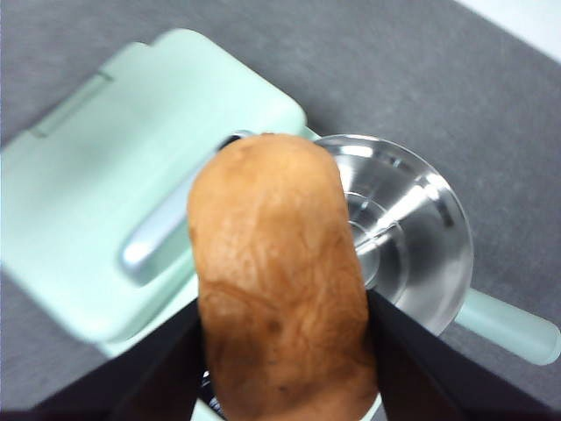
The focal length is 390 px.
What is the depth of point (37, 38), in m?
0.456
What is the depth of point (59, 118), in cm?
33.6
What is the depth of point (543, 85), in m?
0.491
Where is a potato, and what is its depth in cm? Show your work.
Location: (283, 307)
Edges: (199, 291), (359, 270)
Span in the image = √((359 − 199)² + (291 − 270)²) = 161 px
Physical span ≈ 4.4 cm
Depth = focal length × physical span ÷ span in the image = 390 × 4.4 ÷ 161 = 10.7 cm
